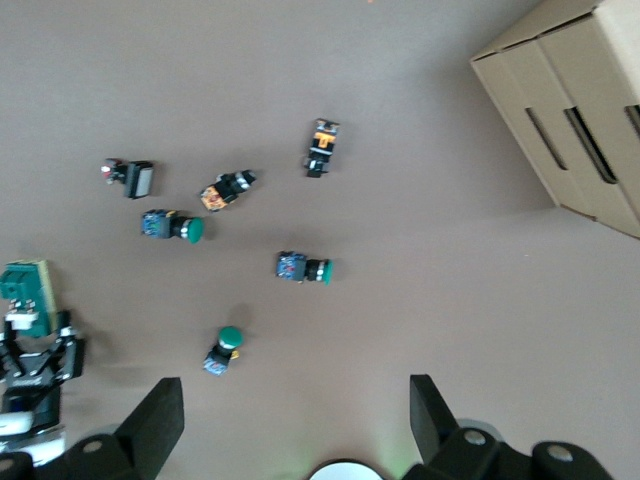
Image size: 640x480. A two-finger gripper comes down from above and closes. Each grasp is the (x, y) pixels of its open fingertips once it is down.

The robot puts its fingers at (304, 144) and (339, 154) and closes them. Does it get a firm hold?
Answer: Yes

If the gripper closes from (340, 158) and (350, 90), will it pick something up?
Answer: No

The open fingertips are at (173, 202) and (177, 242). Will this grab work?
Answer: Yes

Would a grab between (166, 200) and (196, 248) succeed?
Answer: Yes

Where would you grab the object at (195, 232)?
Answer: [[174, 242], [175, 204]]

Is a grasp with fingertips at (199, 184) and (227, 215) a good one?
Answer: Yes

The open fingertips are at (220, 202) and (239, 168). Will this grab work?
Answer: No

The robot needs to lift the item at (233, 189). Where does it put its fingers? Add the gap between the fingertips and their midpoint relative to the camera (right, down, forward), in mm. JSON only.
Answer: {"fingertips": [[216, 169], [243, 202]], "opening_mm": 57, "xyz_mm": [-130, -78, 544]}

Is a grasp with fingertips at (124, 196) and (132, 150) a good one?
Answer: Yes

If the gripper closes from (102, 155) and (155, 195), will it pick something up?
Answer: Yes

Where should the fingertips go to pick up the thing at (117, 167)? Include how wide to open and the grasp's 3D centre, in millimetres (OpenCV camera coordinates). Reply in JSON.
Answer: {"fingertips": [[126, 204], [141, 145]], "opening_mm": 90, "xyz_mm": [-265, -93, 542]}

